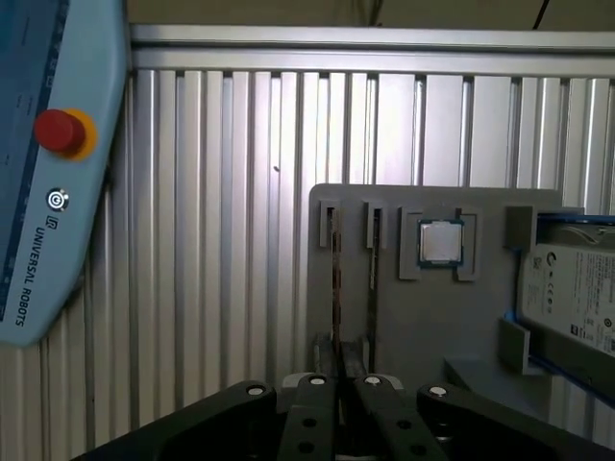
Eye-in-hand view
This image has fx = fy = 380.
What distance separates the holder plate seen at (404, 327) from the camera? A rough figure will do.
Judging by eye, the holder plate seen at (404, 327) is 32 centimeters from the camera.
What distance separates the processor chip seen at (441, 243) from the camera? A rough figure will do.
Judging by eye, the processor chip seen at (441, 243) is 30 centimeters from the camera.
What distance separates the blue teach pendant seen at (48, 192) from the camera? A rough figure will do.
Judging by eye, the blue teach pendant seen at (48, 192) is 28 centimeters from the camera.
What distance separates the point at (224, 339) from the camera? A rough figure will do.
Judging by eye, the point at (224, 339) is 32 centimeters from the camera.
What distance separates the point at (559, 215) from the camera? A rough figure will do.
Judging by eye, the point at (559, 215) is 26 centimeters from the camera.
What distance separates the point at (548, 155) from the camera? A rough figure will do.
Judging by eye, the point at (548, 155) is 31 centimeters from the camera.
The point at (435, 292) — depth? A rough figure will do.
The point at (435, 292) lies at roughly 31 centimeters from the camera.
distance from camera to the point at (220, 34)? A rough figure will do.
The point at (220, 34) has a depth from the camera of 31 centimeters.
